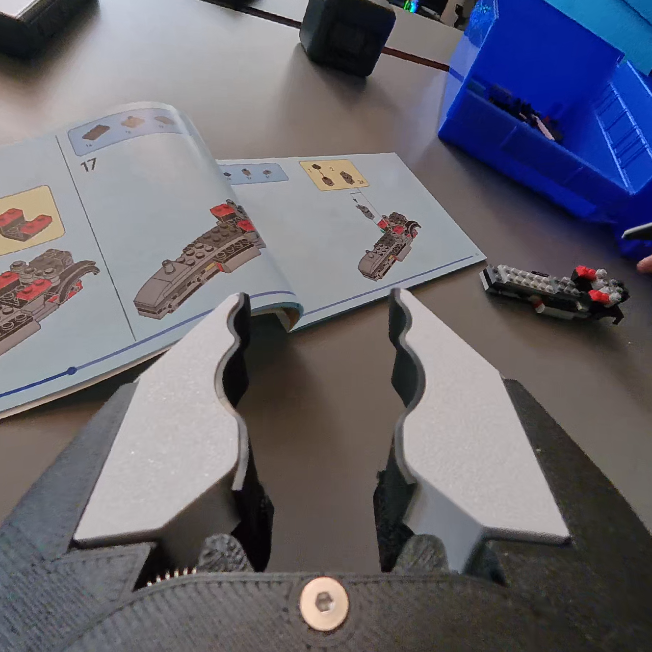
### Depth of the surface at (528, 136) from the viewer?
37.6 cm.

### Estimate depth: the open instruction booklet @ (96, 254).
16.6 cm.

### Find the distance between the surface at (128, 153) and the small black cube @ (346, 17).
29.3 cm.

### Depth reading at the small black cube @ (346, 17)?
36.7 cm.

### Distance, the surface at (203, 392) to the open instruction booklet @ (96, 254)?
11.2 cm.

